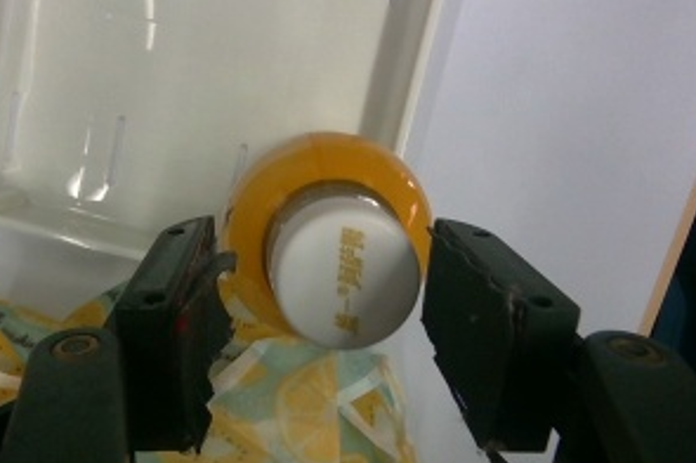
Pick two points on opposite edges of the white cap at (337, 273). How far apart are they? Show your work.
Real span ≈ 2.5 cm
Opposite edges: (278, 296), (412, 246)
Span in pixels = √((412 − 278)² + (296 − 246)²) = 143 px
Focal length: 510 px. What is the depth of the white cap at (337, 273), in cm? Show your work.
Distance from the camera = focal length × real span / span in pixels = 510 × 2.5 / 143 = 8.9 cm
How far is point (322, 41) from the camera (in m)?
0.249
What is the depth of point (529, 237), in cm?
26.8
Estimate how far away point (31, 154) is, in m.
0.262
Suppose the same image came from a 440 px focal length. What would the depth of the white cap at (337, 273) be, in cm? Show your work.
Distance from the camera = focal length × real span / span in pixels = 440 × 2.5 / 143 = 7.7 cm
